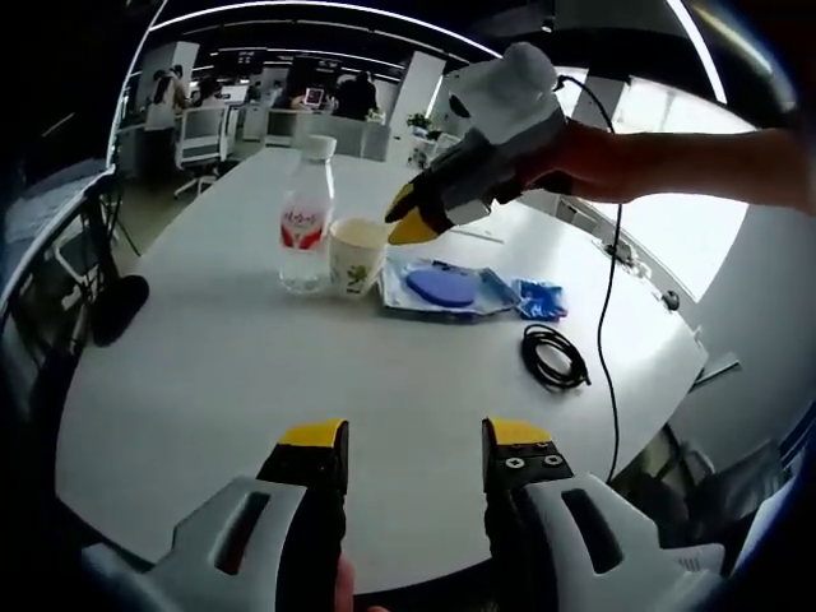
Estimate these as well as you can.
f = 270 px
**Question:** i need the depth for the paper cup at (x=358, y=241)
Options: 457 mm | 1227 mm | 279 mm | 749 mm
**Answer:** 279 mm

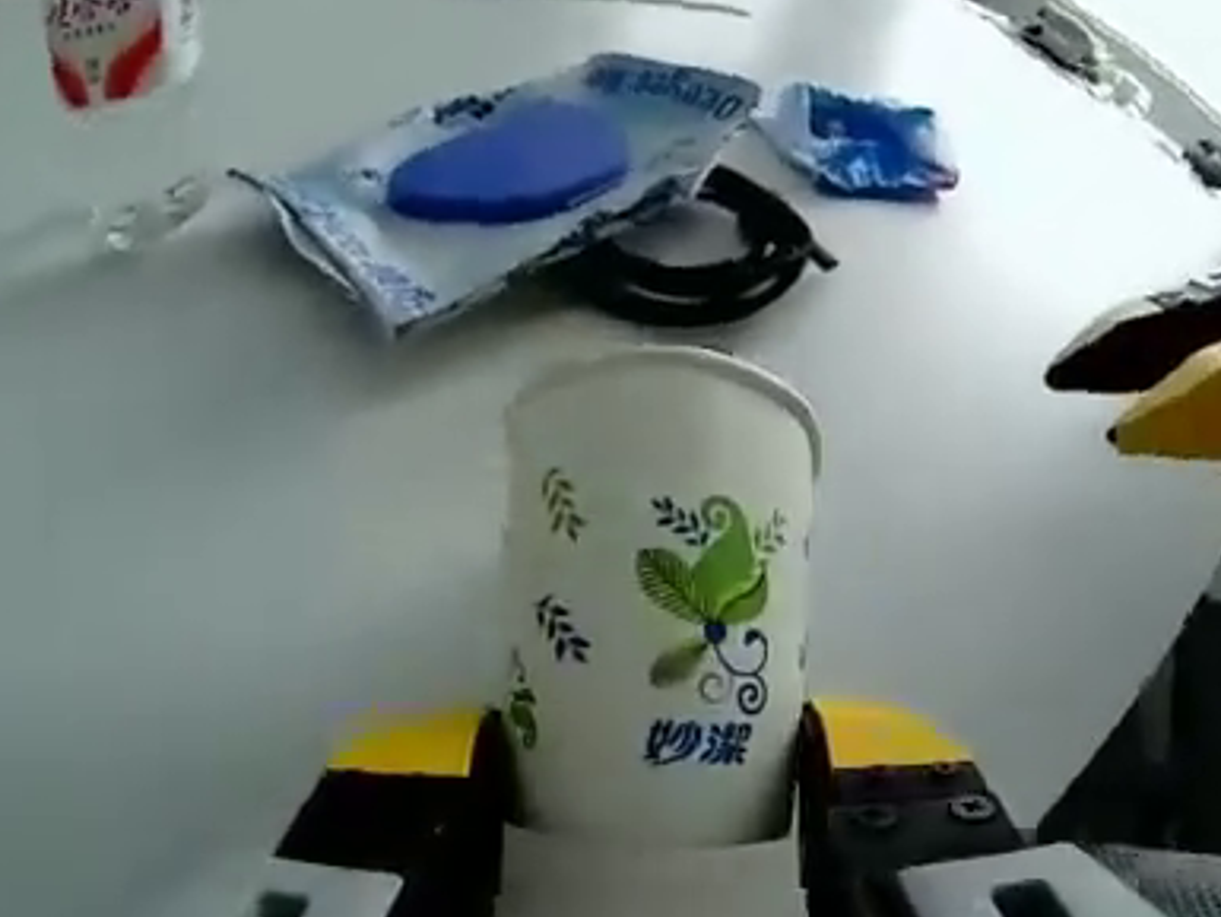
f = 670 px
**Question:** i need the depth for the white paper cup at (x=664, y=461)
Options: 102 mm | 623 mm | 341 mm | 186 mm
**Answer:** 102 mm

